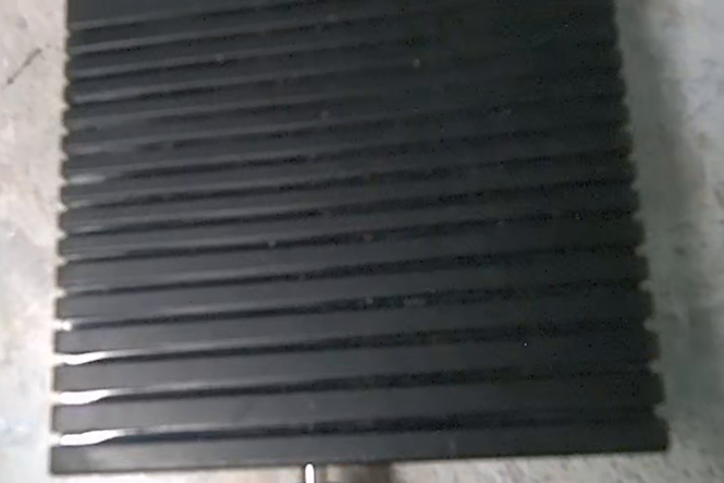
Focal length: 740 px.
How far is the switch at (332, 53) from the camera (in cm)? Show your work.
Physical span ~ 7.5 cm
Edge pixels: (66, 53), (620, 53)
Span in the image = 620 - 66 = 554 px
Distance = focal length * physical span / span in the image = 740 * 7.5 / 554 = 10.0 cm
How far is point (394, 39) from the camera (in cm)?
10.0
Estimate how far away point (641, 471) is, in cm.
9.8
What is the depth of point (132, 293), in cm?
9.6
